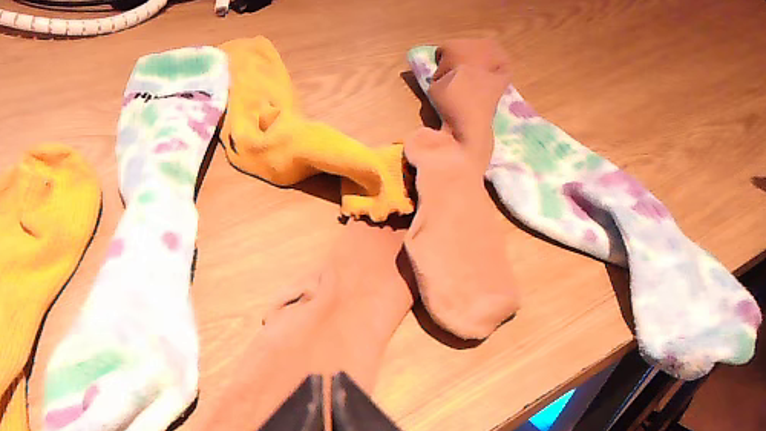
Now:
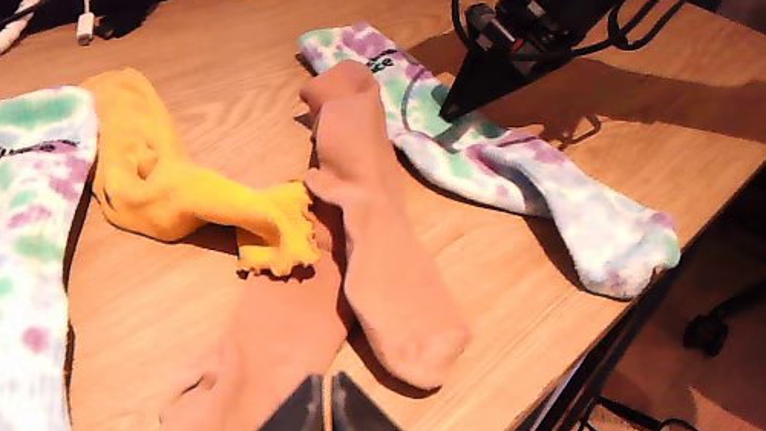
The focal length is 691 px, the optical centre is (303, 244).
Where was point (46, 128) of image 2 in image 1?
[186, 80]
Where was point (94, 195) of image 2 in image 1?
[220, 141]
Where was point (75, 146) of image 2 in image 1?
[210, 97]
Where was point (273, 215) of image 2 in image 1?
[377, 167]
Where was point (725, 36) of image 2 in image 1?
out of view
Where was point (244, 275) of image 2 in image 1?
[344, 220]
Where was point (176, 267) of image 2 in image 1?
[287, 207]
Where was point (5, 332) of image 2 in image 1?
[147, 231]
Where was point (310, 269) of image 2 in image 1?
[405, 218]
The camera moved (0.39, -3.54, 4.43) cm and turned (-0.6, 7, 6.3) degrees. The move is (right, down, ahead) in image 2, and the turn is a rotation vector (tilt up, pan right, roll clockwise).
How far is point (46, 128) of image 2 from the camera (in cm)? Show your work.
Match in image 1: (186, 80)
Lens distortion: small
Corrected for the turn = (186, 80) rotated by (0.6, -7, -6.3) degrees = (78, 86)
Shift in y = 86 - 128 = -42 px
Pixels from centre = 86 - 244 = -158 px
Depth = (focal length × move down - pixels from centre × move ahead) / shift = (691 × (-3.54) - (-158) × 4.43) / (-42) = (-2446.14 - (-699.94)) / (-42) = -1746.2 / (-42) = 41.6 cm
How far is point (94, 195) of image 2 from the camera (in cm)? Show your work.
Match in image 1: (220, 141)
Lens distortion: small
Corrected for the turn = (220, 141) rotated by (0.6, -7, -6.3) degrees = (121, 146)
Shift in y = 146 - 195 = -49 px
Pixels from centre = 146 - 244 = -98 px
Depth = (focal length × move down - pixels from centre × move ahead) / shift = (691 × (-3.54) - (-98) × 4.43) / (-49) = (-2446.14 - (-434.14)) / (-49) = -2012 / (-49) = 41.1 cm
